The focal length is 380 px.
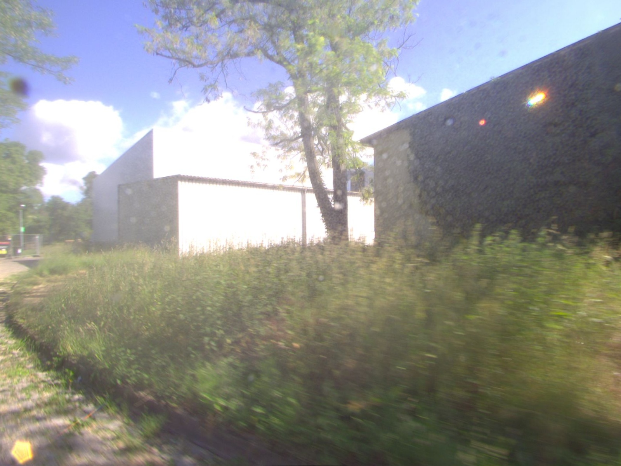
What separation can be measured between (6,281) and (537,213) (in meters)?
18.0

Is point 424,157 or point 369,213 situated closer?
point 424,157

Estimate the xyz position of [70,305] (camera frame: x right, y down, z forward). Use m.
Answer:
(-4.11, 1.19, 6.46)

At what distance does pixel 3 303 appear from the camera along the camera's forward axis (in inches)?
396

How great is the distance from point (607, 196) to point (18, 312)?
39.5 feet

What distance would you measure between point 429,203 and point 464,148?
5.55 ft

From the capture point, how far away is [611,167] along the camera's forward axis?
781 cm

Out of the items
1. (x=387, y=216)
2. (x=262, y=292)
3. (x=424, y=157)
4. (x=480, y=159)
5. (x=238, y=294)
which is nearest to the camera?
(x=262, y=292)

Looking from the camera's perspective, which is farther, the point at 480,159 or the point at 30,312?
the point at 480,159

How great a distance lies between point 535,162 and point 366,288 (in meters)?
7.15

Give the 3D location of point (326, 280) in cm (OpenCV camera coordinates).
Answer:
(20, 56, 466)

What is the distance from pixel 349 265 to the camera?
4450 millimetres

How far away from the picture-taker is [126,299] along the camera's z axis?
5.38 meters

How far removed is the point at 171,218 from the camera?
19763 mm

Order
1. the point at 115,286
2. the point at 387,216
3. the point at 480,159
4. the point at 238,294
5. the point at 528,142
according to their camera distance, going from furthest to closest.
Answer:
the point at 387,216
the point at 480,159
the point at 528,142
the point at 115,286
the point at 238,294

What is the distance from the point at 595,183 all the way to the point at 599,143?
733mm

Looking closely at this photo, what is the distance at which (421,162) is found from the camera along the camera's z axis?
11327 millimetres

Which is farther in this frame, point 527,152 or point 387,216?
point 387,216

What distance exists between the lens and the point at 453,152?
33.9 feet

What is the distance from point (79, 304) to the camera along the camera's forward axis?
6.40 meters

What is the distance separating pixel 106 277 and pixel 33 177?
78.4m

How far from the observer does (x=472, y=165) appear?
33.5ft

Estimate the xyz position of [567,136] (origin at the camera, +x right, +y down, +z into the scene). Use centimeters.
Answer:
(559, -201, 836)
